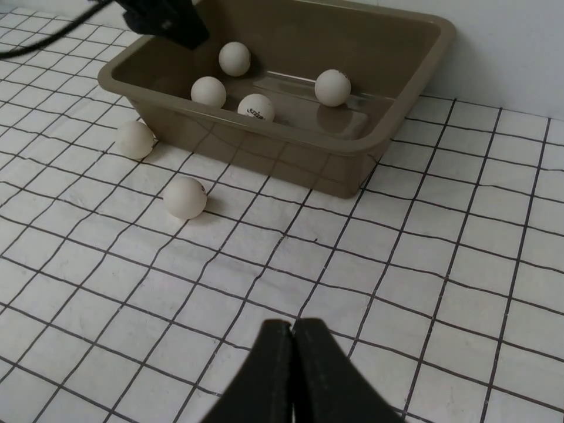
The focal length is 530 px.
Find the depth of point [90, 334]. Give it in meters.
0.438 meters
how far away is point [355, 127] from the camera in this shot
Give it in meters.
0.591 meters
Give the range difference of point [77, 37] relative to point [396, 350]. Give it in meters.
0.431 meters
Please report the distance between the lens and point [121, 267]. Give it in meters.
0.486 meters
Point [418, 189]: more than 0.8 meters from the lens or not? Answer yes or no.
no
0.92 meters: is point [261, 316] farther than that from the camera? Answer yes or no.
no
